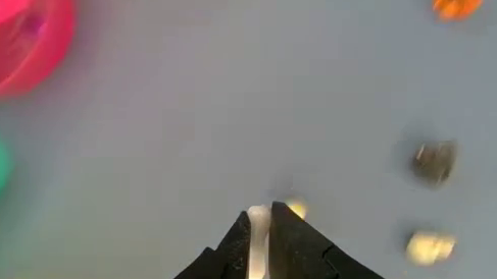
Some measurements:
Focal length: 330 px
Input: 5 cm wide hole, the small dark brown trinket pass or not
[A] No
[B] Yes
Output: [B] Yes
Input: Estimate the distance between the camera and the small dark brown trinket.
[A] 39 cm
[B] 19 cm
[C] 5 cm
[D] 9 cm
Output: [B] 19 cm
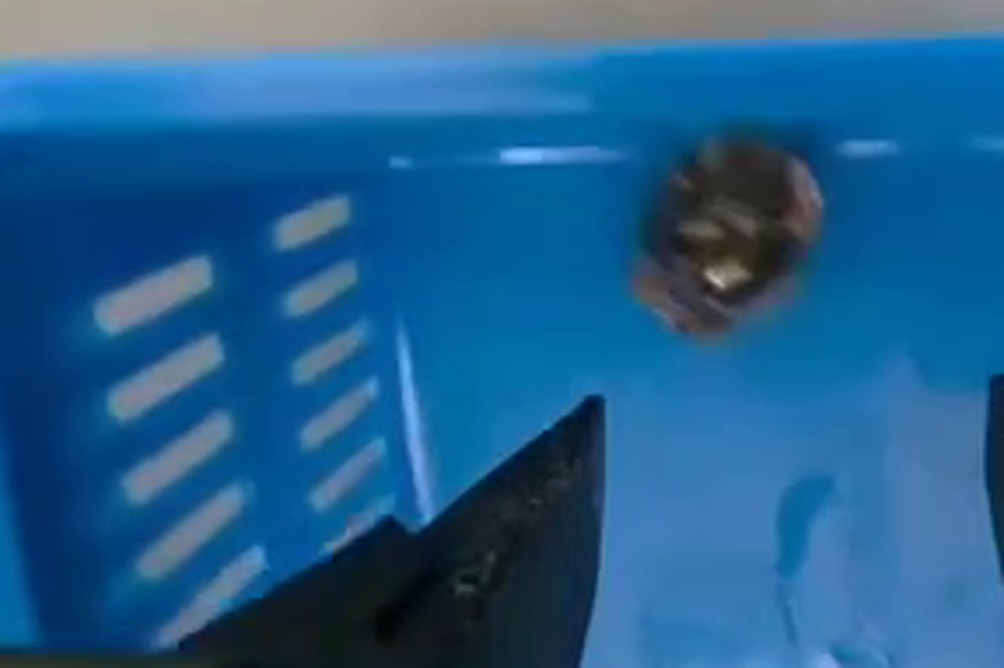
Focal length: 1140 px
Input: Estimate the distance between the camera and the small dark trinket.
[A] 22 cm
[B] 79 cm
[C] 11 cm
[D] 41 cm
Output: [C] 11 cm
